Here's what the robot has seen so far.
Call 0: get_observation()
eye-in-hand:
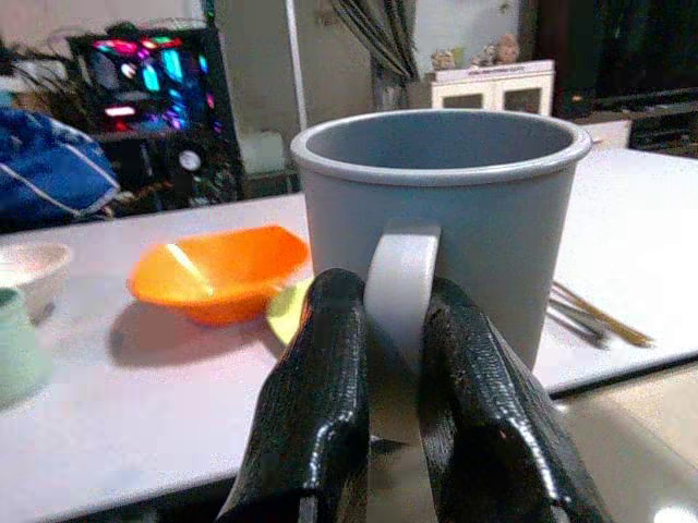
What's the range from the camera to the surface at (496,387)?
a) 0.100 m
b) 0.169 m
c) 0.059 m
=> c
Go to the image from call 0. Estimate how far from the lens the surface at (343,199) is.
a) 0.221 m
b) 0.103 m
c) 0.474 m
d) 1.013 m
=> b
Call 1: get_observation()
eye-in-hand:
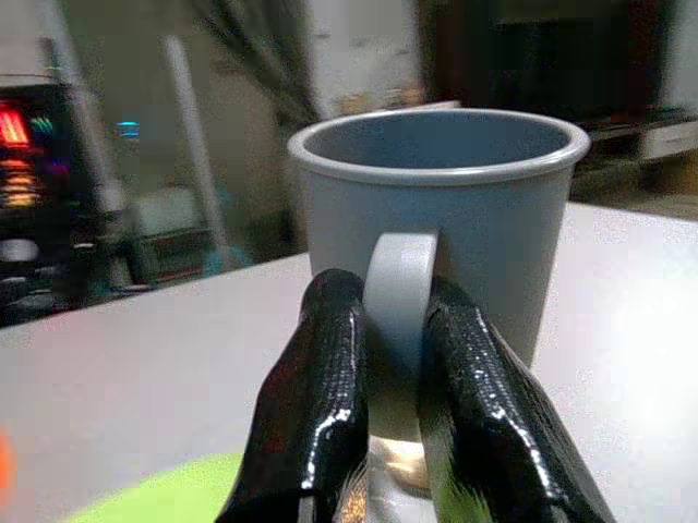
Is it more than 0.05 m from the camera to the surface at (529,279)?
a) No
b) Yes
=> b
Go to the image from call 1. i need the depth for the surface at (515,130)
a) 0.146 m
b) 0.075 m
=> a
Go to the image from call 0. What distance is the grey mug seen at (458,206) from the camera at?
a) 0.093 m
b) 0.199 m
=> a
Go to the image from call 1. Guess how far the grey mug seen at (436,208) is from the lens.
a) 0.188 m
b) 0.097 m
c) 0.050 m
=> b
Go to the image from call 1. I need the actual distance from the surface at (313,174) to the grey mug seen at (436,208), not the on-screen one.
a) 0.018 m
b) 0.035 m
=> b
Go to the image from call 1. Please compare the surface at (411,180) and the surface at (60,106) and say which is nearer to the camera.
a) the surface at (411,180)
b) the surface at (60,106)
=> a
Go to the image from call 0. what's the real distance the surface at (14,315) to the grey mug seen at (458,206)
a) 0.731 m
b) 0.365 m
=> b
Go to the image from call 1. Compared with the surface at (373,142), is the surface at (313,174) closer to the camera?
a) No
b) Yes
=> b
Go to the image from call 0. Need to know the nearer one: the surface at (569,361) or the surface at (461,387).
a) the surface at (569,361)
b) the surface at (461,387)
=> b
